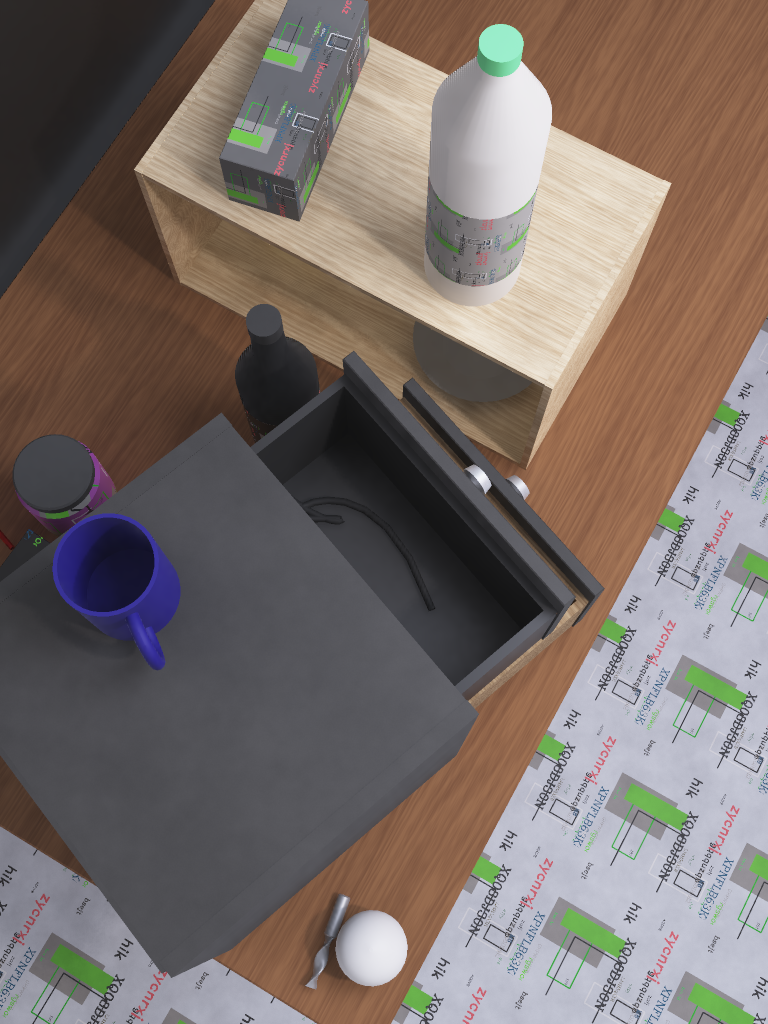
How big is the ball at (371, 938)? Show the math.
Real size ≈ 6.5 cm
Edges: (371, 910), (371, 985)
Apparent size = 985 - 910 = 75 px
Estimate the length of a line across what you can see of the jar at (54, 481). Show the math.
Real size ≈ 8.3 cm
Edges: (23, 505), (92, 452)
Apparent size = sqrt((92 - 23)^2 + (505 - 452)^2) = 87 px
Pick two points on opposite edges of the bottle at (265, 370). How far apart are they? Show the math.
Real size ≈ 7.2 cm
Edges: (236, 380), (312, 356)
Apparent size = sqrt((312 - 236)^2 + (380 - 356)^2) = 80 px
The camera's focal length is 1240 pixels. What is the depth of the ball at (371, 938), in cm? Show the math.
Distance from the camera = focal length * real size / apparent size = 1240 * 6.5 / 75 = 107.5 cm
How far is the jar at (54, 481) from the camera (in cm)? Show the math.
Distance from the camera = focal length * real size / apparent size = 1240 * 8.3 / 87 = 118.3 cm
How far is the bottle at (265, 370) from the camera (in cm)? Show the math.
Distance from the camera = focal length * real size / apparent size = 1240 * 7.2 / 80 = 111.6 cm
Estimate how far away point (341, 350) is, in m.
1.348
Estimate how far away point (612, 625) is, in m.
2.056
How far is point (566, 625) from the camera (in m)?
1.193
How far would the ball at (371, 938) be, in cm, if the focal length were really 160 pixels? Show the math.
Distance from the camera = focal length * real size / apparent size = 160 * 6.5 / 75 = 13.9 cm
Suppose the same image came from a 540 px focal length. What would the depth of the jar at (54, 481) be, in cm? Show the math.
Distance from the camera = focal length * real size / apparent size = 540 * 8.3 / 87 = 51.5 cm
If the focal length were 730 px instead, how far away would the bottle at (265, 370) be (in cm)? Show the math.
Distance from the camera = focal length * real size / apparent size = 730 * 7.2 / 80 = 65.7 cm
